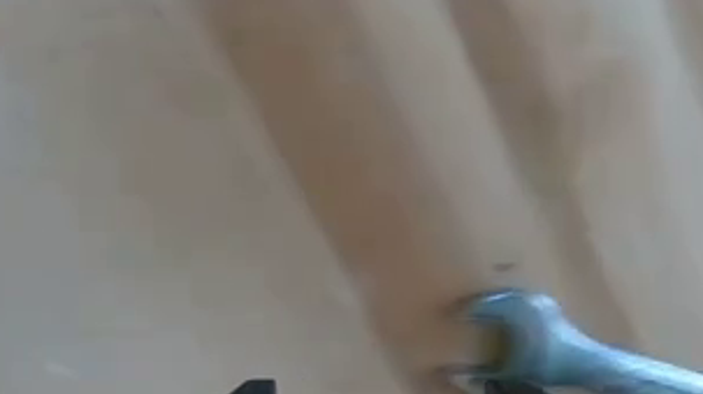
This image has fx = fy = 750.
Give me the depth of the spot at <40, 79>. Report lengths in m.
approximately 0.143 meters
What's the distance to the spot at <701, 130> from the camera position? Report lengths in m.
approximately 0.168 meters
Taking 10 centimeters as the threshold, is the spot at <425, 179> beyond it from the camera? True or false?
true
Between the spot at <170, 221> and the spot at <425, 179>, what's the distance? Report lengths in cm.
approximately 5.3 centimeters
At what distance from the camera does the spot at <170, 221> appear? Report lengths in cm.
approximately 15.1 centimeters
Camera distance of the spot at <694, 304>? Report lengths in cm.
approximately 17.6 centimeters
